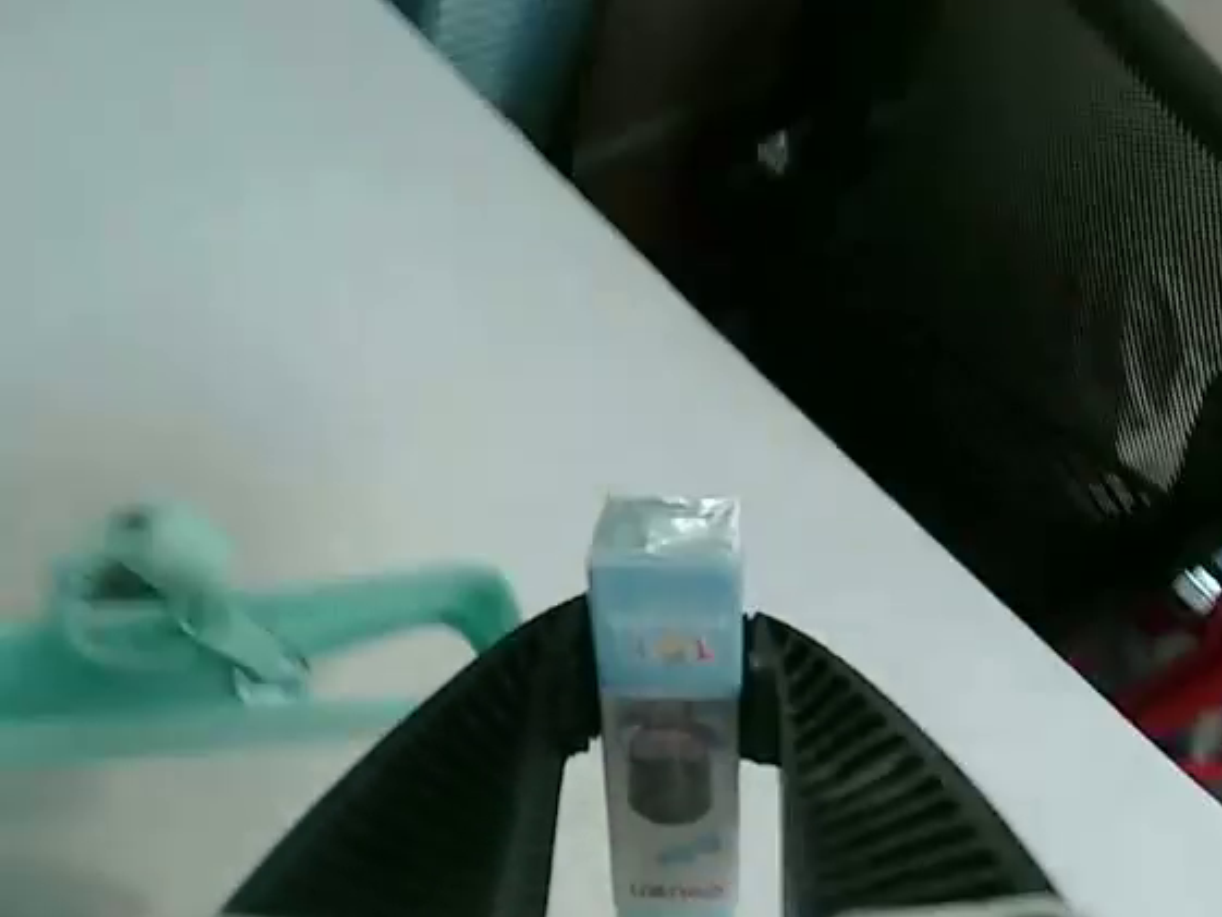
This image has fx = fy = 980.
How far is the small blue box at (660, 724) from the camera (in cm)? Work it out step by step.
True size ~ 1.9 cm
Endpoints: (602, 724), (739, 724)
Size in the image = 739 - 602 = 137 px
Depth = focal length * true size / size in the image = 980 * 1.9 / 137 = 13.6 cm
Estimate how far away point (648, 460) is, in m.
0.49
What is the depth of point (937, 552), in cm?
53.7
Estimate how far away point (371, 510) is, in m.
0.42
